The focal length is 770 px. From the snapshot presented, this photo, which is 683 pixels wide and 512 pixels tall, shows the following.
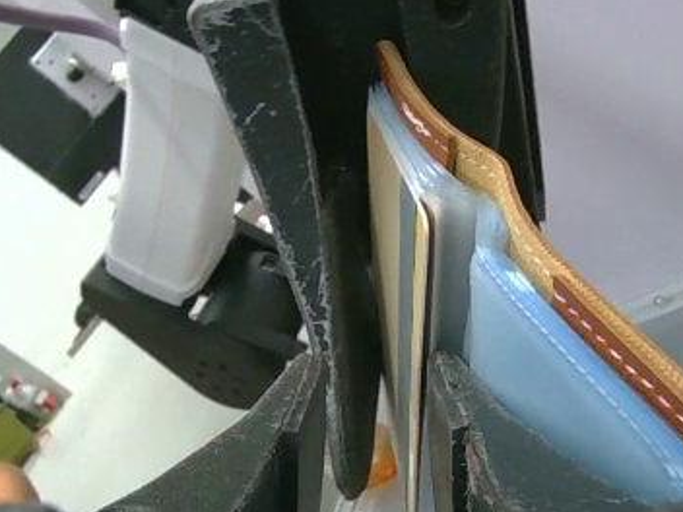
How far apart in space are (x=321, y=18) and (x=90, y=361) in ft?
8.895

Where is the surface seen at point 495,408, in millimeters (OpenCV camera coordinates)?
(22, 22, 107)

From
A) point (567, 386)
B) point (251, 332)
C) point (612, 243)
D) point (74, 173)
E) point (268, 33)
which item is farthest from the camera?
point (74, 173)

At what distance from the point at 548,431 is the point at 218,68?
4.35 inches

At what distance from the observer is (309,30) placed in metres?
0.177

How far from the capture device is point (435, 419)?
0.382 ft

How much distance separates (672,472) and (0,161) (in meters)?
2.996

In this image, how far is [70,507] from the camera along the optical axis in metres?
2.502

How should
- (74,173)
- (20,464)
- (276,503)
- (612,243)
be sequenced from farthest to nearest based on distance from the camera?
(20,464)
(74,173)
(612,243)
(276,503)

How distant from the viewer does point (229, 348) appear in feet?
1.425

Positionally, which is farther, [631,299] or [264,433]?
[631,299]

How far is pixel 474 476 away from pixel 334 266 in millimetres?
101

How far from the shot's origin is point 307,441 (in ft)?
0.358

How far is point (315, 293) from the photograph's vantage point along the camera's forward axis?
18.4 cm

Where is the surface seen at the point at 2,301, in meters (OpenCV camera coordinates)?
(-1.152, 0.157, 2.640)

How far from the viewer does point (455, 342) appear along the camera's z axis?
0.136m

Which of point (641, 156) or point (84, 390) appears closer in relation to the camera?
point (641, 156)

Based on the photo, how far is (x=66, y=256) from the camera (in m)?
2.787

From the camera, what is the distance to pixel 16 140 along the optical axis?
1149 mm

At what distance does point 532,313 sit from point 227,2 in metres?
0.099

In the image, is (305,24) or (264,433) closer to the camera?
(264,433)

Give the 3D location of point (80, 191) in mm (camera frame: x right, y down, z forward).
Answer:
(-397, -98, 1185)

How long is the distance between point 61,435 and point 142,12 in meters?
2.532
